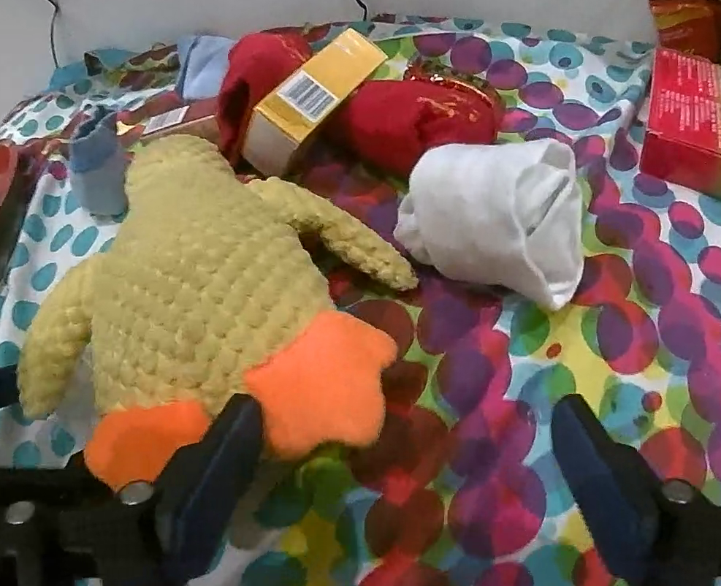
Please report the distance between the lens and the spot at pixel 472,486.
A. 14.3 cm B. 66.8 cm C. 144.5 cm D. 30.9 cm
A
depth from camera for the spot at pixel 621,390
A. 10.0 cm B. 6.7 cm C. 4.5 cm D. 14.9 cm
D
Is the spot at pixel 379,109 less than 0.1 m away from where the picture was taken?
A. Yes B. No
B
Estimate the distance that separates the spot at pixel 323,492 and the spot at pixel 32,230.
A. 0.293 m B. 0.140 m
A
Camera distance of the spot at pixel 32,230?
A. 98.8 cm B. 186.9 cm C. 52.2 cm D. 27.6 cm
D
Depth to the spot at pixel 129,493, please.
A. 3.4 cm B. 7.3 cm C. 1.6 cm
B
